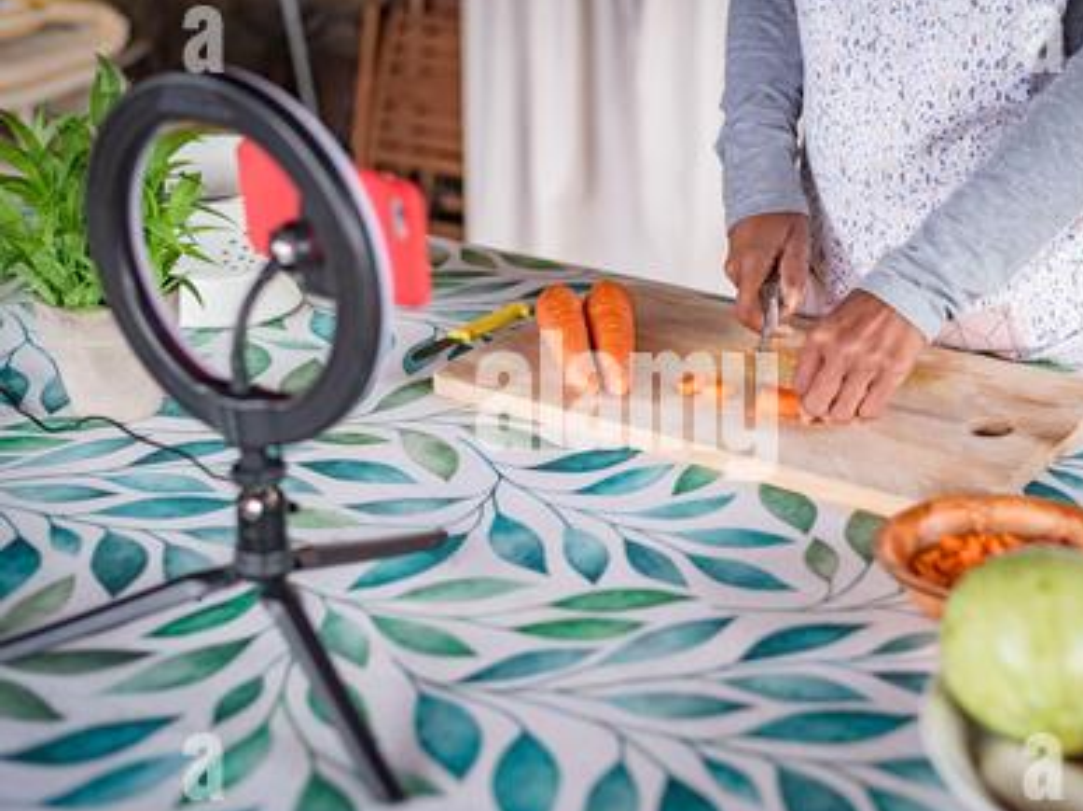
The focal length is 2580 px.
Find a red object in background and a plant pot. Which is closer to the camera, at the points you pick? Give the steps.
Red object in background: at (387, 208), depth ≈ 160.5 cm
Plant pot: at (96, 364), depth ≈ 208.1 cm
Compare the depths: 160.5 < 208.1
Closer to the camera: red object in background
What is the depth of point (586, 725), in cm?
164.0
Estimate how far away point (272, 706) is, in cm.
166.7
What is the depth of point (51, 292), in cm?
207.5
